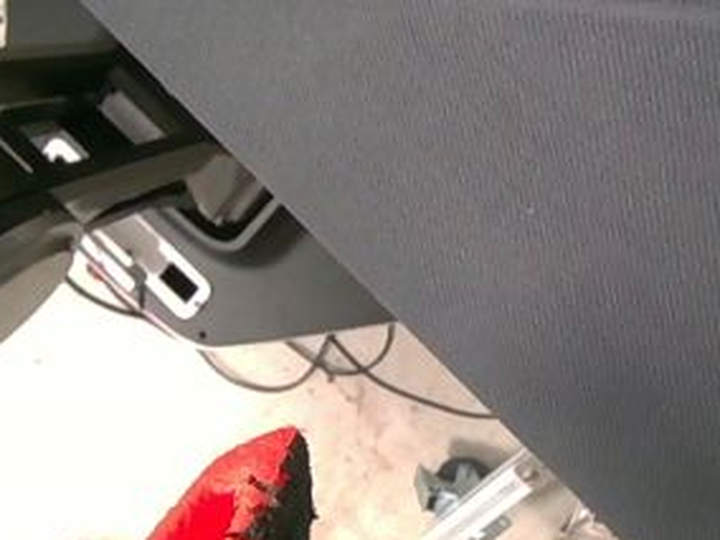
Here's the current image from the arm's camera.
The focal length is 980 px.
Under 10 inches from the camera, the point at (432, 237)? Write 1 for yes and 0 for no. 1
How far away from the viewer does the point at (569, 95) sit? In inches, please. Reply in plain English. Maybe 6.4 inches.
What's the additional depth of the point at (343, 505) compared with the point at (695, 21)? In inches, please. Reply in plain English. 55.6 inches farther.
